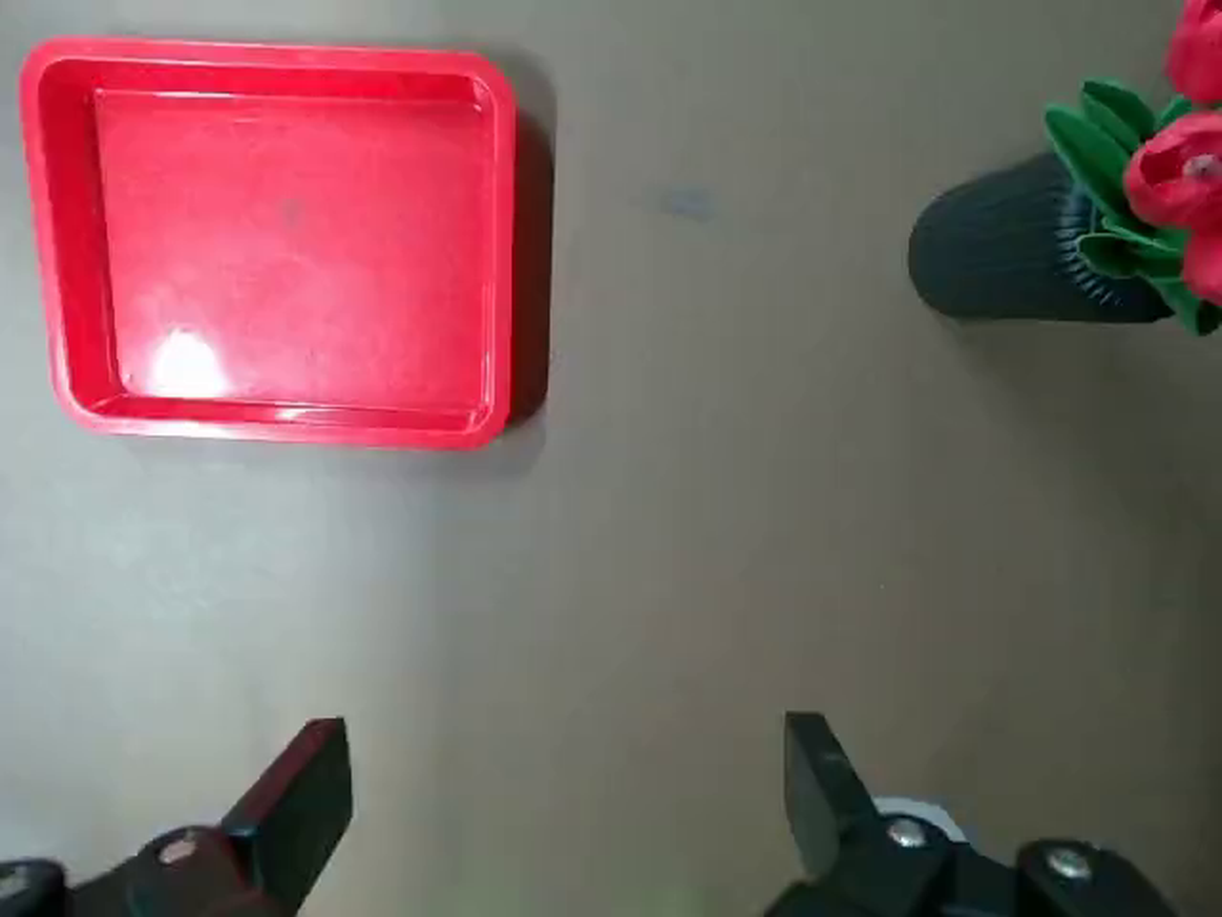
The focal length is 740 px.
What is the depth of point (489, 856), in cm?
62.9
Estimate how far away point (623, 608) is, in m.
0.58
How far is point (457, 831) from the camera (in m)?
0.62
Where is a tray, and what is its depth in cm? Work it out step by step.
Location: (277, 241)
Edge pixels: (275, 439), (290, 46)
Size in pixels = √((290 - 275)² + (439 - 46)²) = 393 px
True size ≈ 26.3 cm
Depth = focal length × true size / size in pixels = 740 × 26.3 / 393 = 49.5 cm
